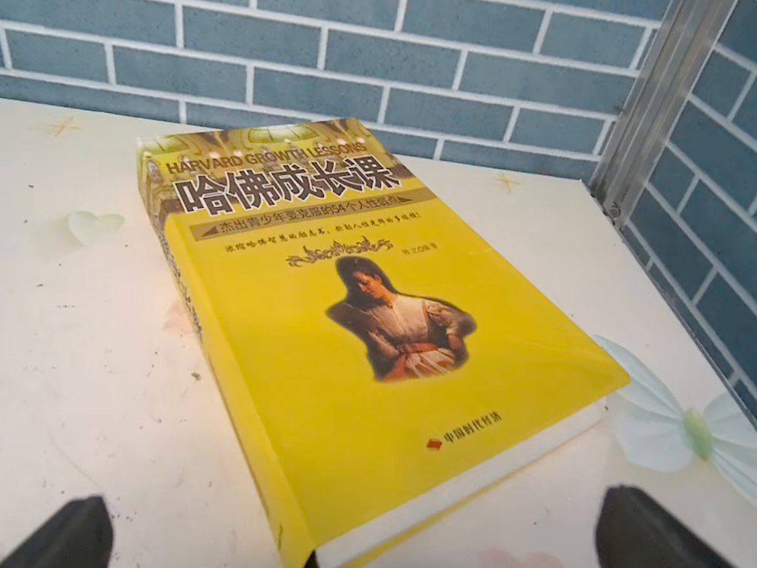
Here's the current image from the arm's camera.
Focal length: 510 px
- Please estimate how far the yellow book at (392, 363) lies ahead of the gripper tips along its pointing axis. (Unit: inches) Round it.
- Around 5 in.
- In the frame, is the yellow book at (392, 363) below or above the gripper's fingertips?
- Above.
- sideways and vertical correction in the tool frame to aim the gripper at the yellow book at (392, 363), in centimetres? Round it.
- 2 cm right, then 7 cm down.
